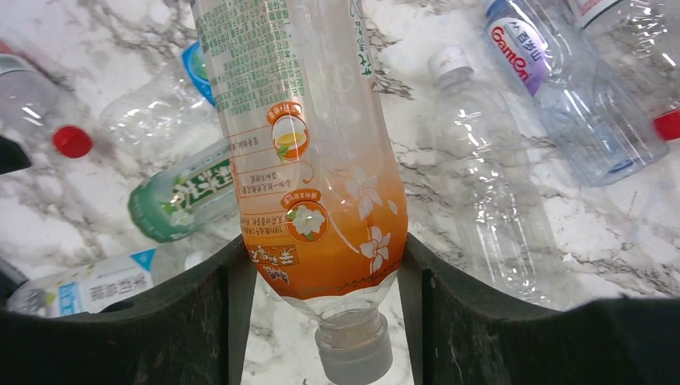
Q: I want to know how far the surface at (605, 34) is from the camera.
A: 11.2 inches from the camera.
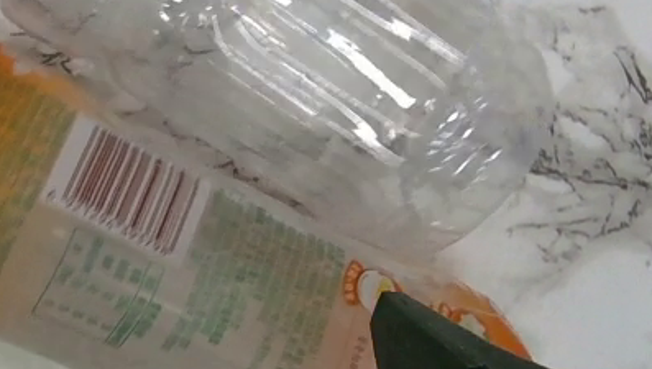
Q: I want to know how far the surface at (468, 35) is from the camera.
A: 8.8 inches from the camera.
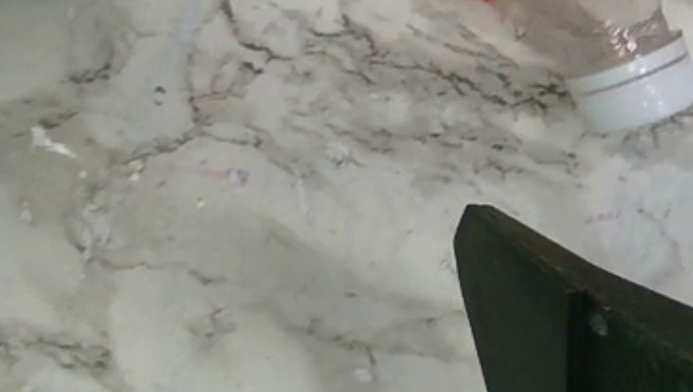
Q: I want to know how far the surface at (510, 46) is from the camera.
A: 10.1 inches from the camera.
